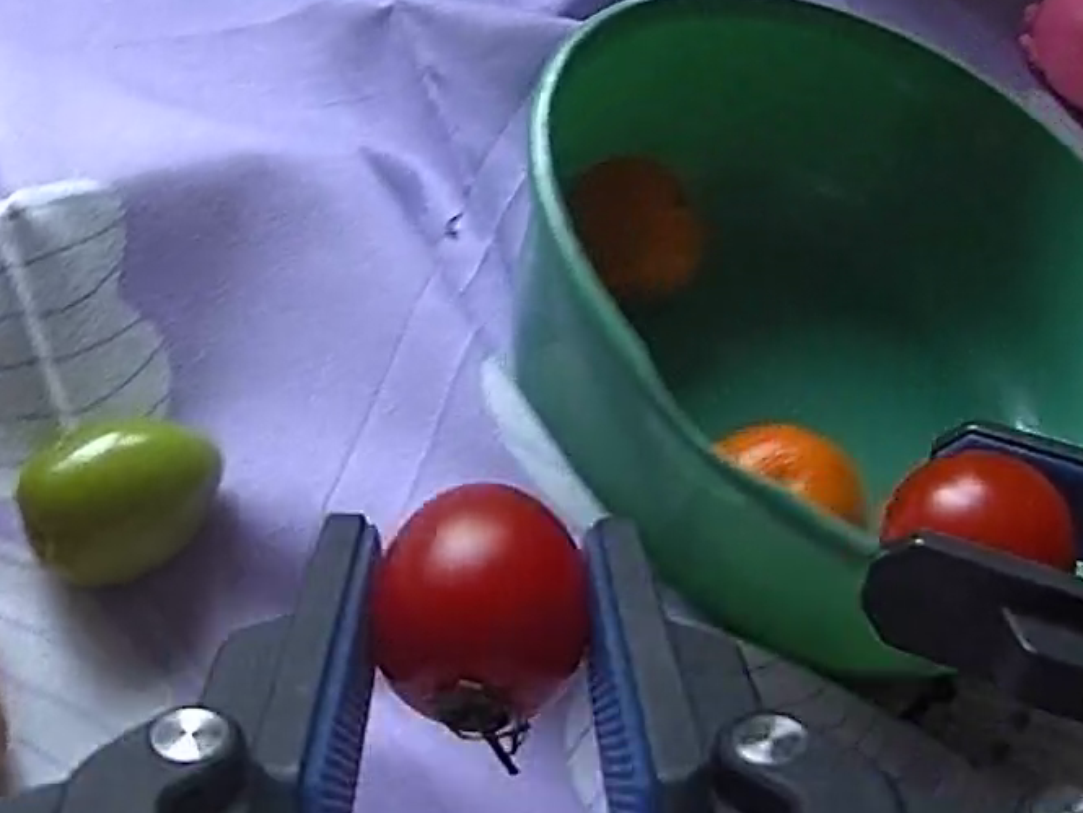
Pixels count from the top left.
Q1. In the actual world, the green bowl at (603, 435) is how far from the green fruit at (114, 502), in mm? Tell me briefly.
A1. Roughly 98 millimeters in a straight line.

Q2. Can the hand, opened 10 millimeters, get around the tomato?
A2. no

